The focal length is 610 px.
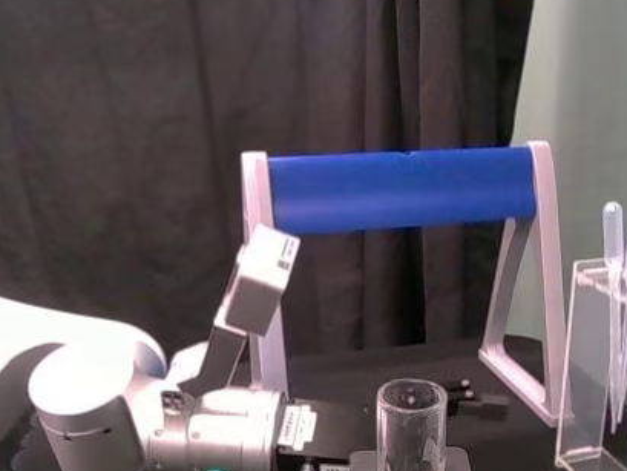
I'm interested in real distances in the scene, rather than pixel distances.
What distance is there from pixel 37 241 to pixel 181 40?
1.552ft

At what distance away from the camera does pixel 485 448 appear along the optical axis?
555 mm

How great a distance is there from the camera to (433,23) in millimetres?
856

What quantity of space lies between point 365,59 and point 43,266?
735mm

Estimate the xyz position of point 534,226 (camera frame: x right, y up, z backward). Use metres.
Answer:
(0.223, 0.009, -0.591)

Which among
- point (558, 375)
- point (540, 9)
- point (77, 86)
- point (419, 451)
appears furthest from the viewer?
point (540, 9)

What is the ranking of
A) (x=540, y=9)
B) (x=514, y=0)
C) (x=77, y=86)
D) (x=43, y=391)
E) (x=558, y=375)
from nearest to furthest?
(x=43, y=391), (x=558, y=375), (x=514, y=0), (x=77, y=86), (x=540, y=9)

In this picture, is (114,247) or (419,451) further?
(114,247)

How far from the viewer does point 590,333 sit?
1.629 feet

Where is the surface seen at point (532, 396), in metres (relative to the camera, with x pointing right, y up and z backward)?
(0.235, -0.173, -0.623)

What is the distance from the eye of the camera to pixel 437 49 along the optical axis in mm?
860

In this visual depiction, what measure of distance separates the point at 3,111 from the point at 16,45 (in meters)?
0.120

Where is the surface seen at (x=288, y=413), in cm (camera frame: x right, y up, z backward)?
(-1.5, -11.4, -38.7)

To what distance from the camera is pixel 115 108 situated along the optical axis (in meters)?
1.167

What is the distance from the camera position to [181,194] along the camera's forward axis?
121.1 centimetres

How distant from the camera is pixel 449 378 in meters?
0.695

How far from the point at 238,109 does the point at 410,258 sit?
443 mm

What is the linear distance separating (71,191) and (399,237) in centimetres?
63.2

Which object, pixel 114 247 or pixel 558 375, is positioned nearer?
pixel 558 375

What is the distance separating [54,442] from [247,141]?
88.8 centimetres

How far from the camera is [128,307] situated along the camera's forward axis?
1.250m

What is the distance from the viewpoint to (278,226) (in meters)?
0.537

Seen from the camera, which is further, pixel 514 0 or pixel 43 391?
pixel 514 0
